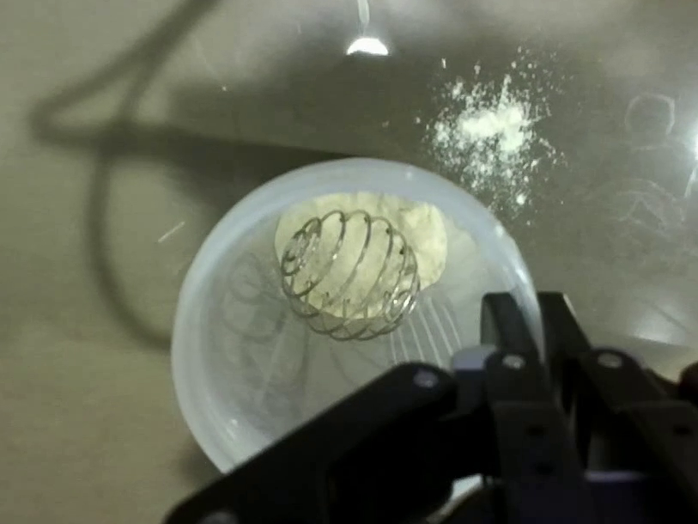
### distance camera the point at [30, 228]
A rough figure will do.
0.28 metres

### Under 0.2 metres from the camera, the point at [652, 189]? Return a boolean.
False

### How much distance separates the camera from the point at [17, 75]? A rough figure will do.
0.26 metres

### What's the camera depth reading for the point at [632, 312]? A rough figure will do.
0.29 metres

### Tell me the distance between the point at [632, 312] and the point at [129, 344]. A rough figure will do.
0.23 metres

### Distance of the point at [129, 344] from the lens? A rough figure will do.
0.29 metres

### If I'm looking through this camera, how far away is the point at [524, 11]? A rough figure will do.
0.26 metres

